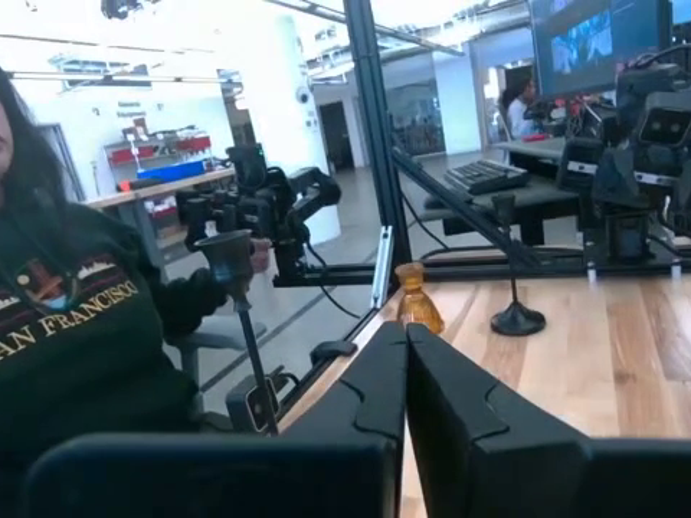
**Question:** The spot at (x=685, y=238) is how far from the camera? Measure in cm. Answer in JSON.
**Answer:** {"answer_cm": 66.6}

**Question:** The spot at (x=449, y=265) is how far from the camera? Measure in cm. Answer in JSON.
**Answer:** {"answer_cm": 83.5}

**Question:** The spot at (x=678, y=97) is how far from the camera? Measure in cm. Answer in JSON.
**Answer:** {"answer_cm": 46.9}

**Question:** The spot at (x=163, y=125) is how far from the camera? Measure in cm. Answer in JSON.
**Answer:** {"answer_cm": 438.9}

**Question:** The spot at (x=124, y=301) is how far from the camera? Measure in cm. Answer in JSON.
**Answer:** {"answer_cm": 58.6}

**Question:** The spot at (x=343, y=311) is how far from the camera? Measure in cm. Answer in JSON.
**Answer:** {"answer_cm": 78.4}

